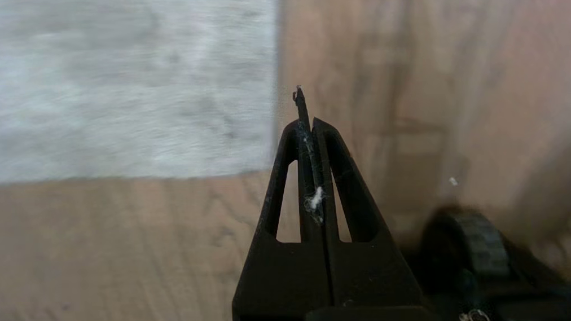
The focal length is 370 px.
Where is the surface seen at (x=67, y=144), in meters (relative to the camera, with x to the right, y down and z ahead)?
(-0.273, -0.020, 0.451)

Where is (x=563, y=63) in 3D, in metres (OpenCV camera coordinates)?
(0.368, -0.129, 0.482)

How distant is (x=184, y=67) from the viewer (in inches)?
16.09

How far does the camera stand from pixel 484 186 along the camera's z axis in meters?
0.596

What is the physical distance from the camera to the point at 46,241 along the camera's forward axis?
1.829 ft

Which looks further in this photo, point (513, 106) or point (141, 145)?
point (513, 106)

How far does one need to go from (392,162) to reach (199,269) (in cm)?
36.7

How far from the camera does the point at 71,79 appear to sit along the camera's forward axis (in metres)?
0.404

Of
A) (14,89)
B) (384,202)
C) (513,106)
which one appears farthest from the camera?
(384,202)

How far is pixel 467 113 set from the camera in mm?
510

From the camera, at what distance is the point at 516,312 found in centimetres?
43.0

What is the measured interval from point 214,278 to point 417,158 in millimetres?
398

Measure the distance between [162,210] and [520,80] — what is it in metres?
0.532

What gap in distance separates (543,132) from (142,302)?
719 mm

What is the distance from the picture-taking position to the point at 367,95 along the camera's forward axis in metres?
0.476

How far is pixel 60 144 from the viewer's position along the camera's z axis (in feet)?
1.477

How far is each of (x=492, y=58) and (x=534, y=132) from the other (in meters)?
0.157

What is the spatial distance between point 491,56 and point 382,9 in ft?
0.539

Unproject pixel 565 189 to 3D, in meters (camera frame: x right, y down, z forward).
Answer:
(0.472, 0.049, 0.623)

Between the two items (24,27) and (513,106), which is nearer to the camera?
(24,27)

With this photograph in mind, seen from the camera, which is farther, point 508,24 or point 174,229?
point 174,229

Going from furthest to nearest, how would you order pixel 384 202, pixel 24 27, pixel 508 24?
pixel 384 202 → pixel 508 24 → pixel 24 27

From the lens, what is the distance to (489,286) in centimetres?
47.6
